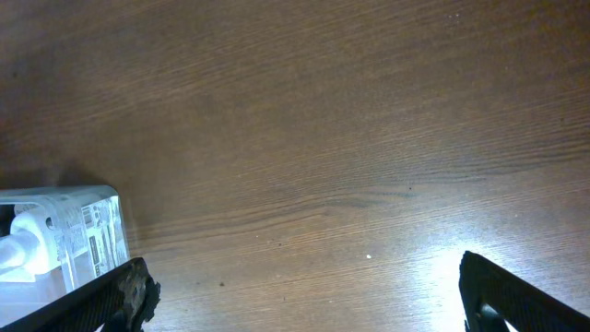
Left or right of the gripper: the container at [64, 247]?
Left for the container at [64, 247].
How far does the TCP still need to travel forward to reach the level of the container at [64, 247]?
Approx. 6.0 in.
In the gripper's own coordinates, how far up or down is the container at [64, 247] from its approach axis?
You'd move 4.7 in down.
